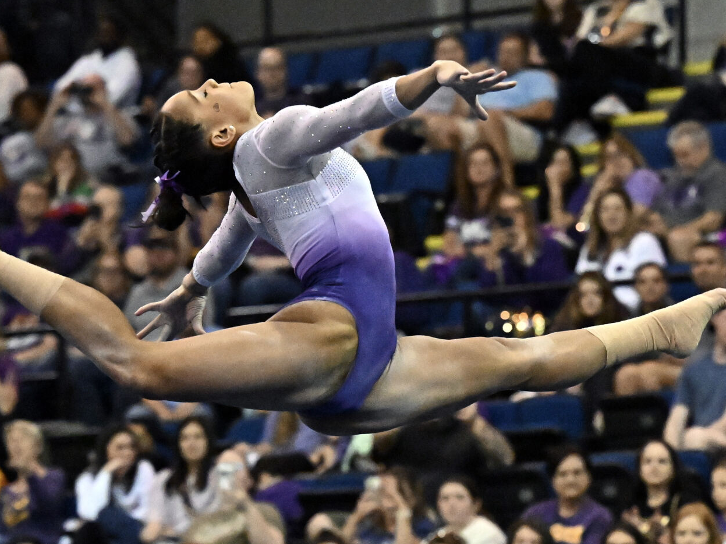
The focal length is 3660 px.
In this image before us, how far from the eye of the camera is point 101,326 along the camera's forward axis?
28.8ft

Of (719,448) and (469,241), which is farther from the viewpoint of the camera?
(469,241)

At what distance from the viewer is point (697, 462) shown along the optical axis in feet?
49.0

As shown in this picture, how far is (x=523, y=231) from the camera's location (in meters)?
17.5

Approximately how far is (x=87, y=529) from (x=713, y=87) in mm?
4455

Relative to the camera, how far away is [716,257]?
15.3 meters

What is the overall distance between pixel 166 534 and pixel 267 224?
7.28 metres

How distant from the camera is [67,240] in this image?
819 inches

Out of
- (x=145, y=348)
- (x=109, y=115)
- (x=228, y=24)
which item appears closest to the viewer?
(x=145, y=348)

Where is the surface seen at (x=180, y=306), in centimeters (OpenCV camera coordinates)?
(-52, 10, 1047)

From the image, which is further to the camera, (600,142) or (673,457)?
(600,142)

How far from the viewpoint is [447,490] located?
14.8m

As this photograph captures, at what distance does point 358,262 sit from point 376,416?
1.39 feet

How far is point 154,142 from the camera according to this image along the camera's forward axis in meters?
9.62

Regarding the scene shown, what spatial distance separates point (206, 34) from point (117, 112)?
3.26ft

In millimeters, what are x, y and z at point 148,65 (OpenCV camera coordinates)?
(-1486, -1430, 25325)

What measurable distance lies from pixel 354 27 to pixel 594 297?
1176 centimetres

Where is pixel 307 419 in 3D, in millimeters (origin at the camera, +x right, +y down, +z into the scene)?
(-144, 382, 9454)

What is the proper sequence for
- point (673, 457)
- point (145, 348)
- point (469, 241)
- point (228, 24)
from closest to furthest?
point (145, 348) → point (673, 457) → point (469, 241) → point (228, 24)

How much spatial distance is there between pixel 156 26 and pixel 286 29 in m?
1.17

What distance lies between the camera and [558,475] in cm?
1450

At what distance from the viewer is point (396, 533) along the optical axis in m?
15.1

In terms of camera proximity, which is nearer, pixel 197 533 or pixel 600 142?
pixel 197 533
